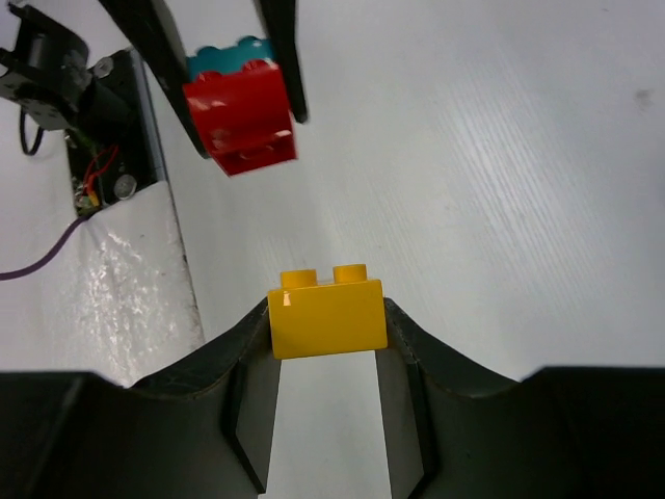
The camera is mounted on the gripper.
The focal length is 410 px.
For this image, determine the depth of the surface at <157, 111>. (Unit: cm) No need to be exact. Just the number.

48

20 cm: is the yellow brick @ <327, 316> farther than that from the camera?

no

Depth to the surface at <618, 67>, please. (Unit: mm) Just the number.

339

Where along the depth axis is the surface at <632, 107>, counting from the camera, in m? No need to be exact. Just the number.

0.33

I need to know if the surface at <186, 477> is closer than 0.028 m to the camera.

no

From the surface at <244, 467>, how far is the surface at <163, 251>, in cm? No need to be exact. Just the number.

39

